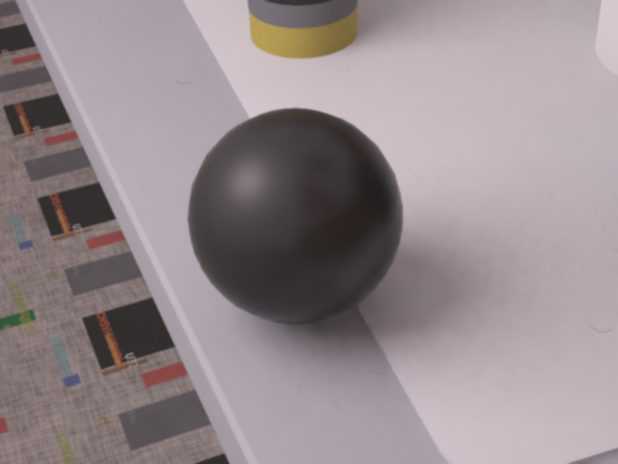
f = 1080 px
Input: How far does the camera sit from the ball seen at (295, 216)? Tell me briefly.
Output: Depth: 303 millimetres.
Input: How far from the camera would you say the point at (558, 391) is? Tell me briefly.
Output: Depth: 319 millimetres.
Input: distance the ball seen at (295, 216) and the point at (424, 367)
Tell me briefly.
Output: Close to 65 millimetres.
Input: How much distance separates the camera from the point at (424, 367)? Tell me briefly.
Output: Somewhere near 329 millimetres.
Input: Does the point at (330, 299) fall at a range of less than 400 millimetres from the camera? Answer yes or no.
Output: yes
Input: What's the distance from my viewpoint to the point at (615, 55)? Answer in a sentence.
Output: The camera is 458 millimetres from the point at (615, 55).
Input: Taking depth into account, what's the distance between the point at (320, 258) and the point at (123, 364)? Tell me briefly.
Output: 939 millimetres or so.
